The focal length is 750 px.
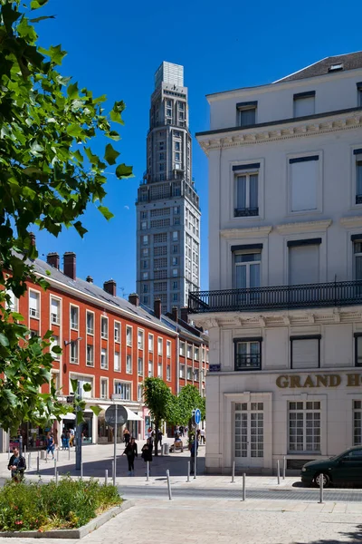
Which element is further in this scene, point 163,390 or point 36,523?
point 163,390

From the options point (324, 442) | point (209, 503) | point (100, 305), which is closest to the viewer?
point (209, 503)

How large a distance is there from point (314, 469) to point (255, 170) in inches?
521

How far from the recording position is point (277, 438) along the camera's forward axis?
1198 inches

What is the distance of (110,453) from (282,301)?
75.4 ft

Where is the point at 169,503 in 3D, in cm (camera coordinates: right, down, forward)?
(-30, 609, 1986)

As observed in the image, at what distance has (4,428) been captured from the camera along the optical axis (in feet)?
26.8

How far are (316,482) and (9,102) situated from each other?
21566 mm

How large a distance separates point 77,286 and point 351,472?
39831mm

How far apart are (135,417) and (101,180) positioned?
151ft

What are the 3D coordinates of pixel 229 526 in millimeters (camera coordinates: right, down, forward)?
(1001, 5250, 15586)

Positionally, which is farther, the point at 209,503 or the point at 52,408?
the point at 209,503

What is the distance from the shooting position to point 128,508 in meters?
18.4

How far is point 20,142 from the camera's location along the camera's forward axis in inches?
295

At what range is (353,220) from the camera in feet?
98.8

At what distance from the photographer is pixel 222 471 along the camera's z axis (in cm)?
3109

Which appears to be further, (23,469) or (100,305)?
(100,305)

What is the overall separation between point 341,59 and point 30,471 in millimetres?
23950

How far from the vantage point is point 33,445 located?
53469mm

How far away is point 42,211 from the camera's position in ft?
24.7

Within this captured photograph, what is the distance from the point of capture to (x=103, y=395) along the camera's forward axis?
65.2 meters

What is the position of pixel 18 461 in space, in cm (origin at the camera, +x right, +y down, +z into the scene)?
(-495, 578, 2298)

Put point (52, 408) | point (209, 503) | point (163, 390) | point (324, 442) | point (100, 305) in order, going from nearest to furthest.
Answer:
point (52, 408) < point (209, 503) < point (324, 442) < point (163, 390) < point (100, 305)
